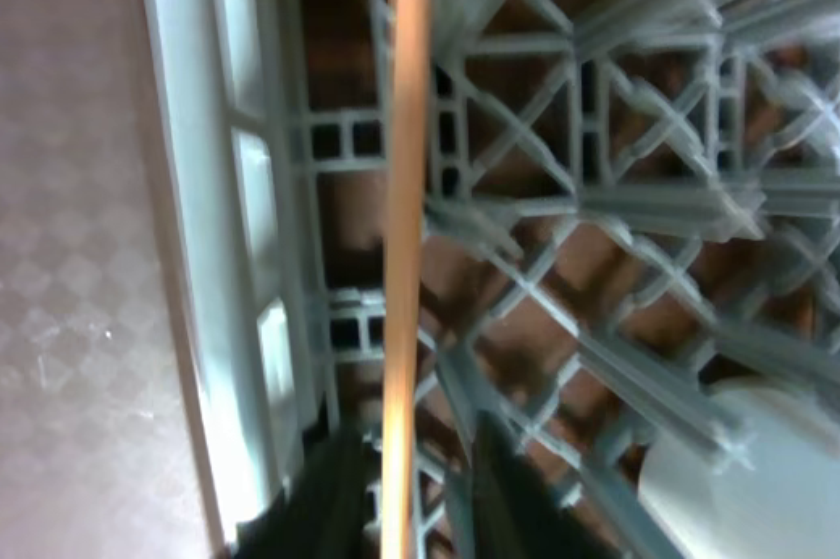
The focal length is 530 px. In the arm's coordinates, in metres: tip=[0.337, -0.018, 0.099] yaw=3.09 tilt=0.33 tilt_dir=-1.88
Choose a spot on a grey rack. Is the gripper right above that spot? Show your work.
Grey rack: pixel (218, 220)
Spot straight below the gripper: (385, 334)
Offset right in the picture ≈ -0.033 m
Offset up in the picture ≈ 0.042 m
Picture right, in the arm's axes = (cos(yaw), sin(yaw)) = (cos(3.09), sin(3.09)) = (-0.999, 0.052)
Picture up, in the arm's axes = (-sin(yaw), cos(yaw)) = (-0.052, -0.999)
Move = offset right · picture right + offset up · picture up = -0.033 · (-0.999, 0.052) + 0.042 · (-0.052, -0.999) = (0.031, -0.044) m
Goal = tip + move = (0.337, -0.018) + (0.031, -0.044) = (0.368, -0.062) m
Distance to move = √(0.031² + (-0.044)²) = 0.054 m
Lined up (within 0.02 m)? 0.054 ≥ 0.02, so no
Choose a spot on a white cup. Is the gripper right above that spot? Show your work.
White cup: pixel (756, 461)
Spot straight below the gripper: (385, 334)
Offset right in the picture ≈ 0.111 m
Offset up in the picture ≈ -0.030 m
Picture right, in the arm's axes = (cos(yaw), sin(yaw)) = (cos(3.09), sin(3.09)) = (-0.999, 0.052)
Picture up, in the arm's axes = (-sin(yaw), cos(yaw)) = (-0.052, -0.999)
Move = offset right · picture right + offset up · picture up = 0.111 · (-0.999, 0.052) + (-0.030) · (-0.052, -0.999) = (-0.109, 0.036) m
Goal = tip + move = (0.337, -0.018) + (-0.109, 0.036) = (0.228, 0.018) m
Distance to move = √((-0.109)² + 0.036²) = 0.115 m
Lined up (within 0.02 m)? 0.115 ≥ 0.02, so no
